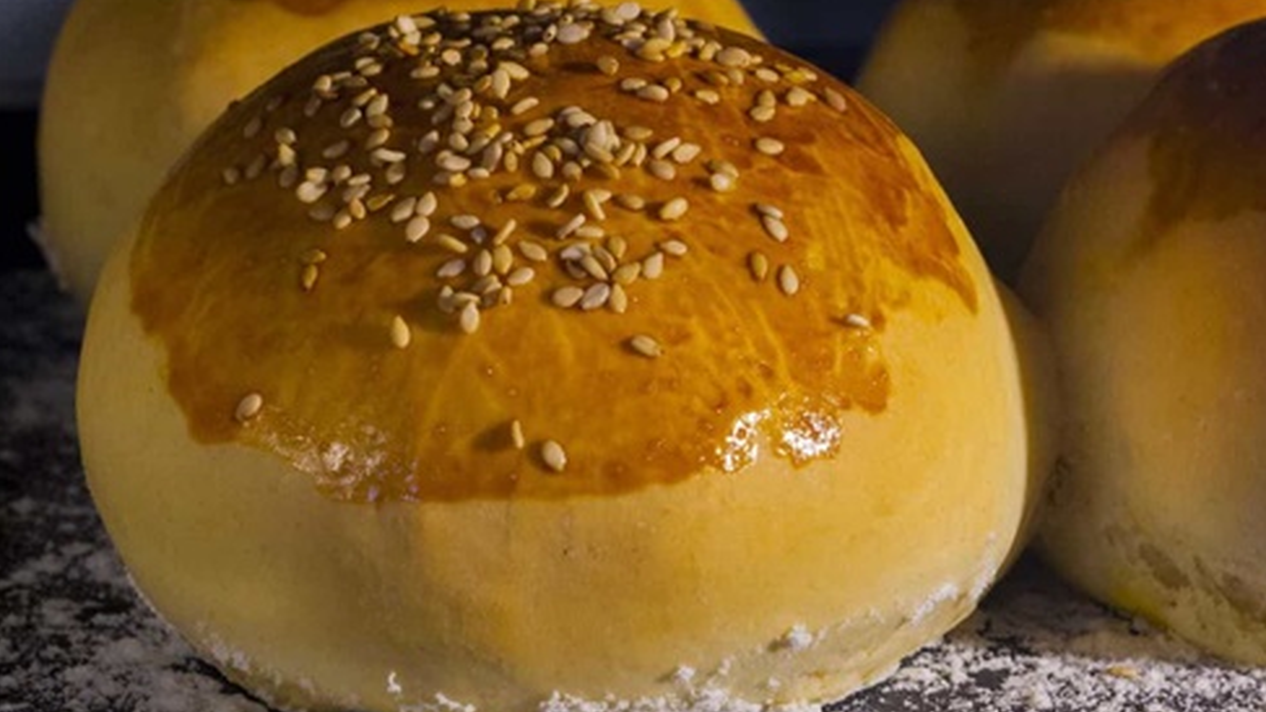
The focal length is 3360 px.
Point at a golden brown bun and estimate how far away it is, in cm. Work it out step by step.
Location: (555, 380)
Edges: (87, 372), (1038, 396)
Size in the image = sqrt((1038 - 87)^2 + (396 - 372)^2) = 951 px
Real size: about 9.3 cm
Distance = focal length * real size / size in the image = 3360 * 9.3 / 951 = 32.9 cm
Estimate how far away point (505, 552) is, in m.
0.317
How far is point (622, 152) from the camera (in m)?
0.337
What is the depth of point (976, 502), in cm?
34.3
